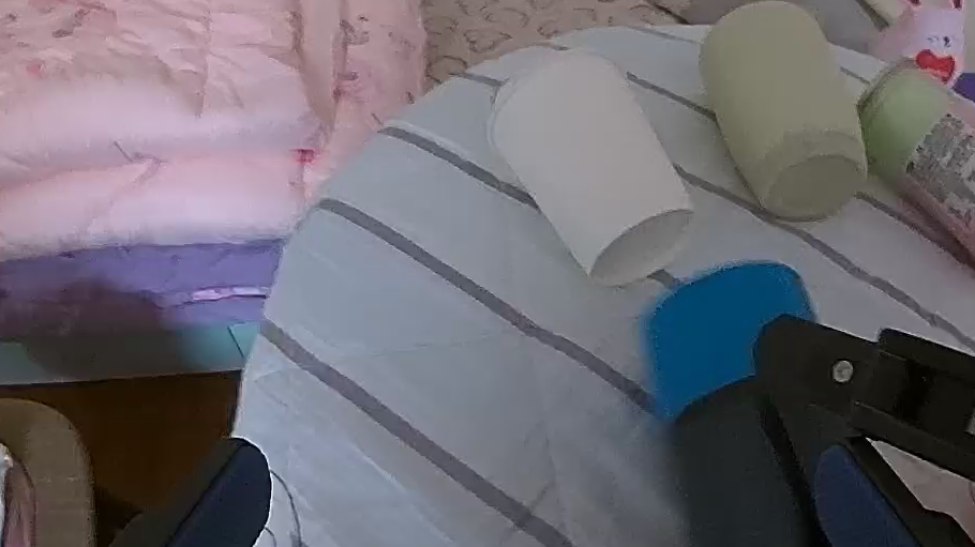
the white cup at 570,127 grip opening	6.0 centimeters
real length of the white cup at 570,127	10.2 centimeters
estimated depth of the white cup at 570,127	27.2 centimeters
